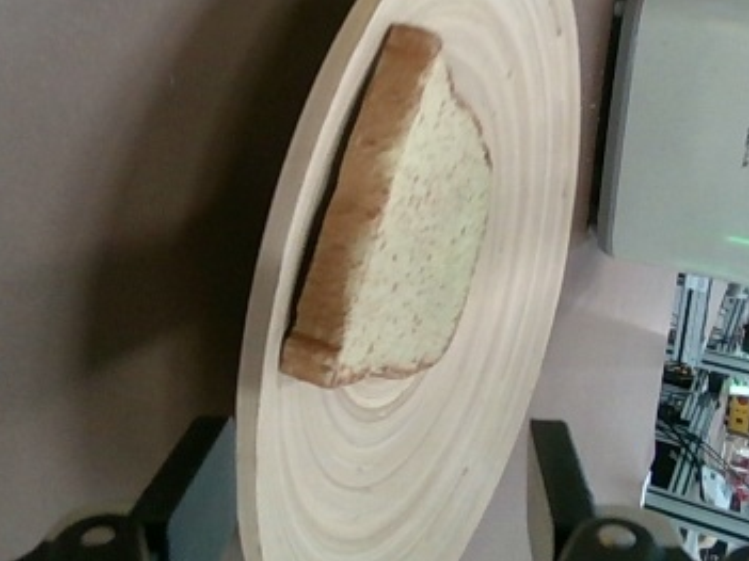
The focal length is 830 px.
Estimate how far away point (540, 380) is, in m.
0.665
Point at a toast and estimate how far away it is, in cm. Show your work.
Pixel: (404, 225)
Opposite edges: (357, 379), (449, 71)
Apparent size = sqrt((449 - 357)**2 + (379 - 71)**2) = 321 px
Physical size ~ 10.8 cm
Depth = focal length * physical size / apparent size = 830 * 10.8 / 321 = 27.9 cm
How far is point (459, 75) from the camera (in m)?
0.352
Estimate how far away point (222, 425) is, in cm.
16.1
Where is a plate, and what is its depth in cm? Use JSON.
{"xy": [444, 468], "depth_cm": 39.9}
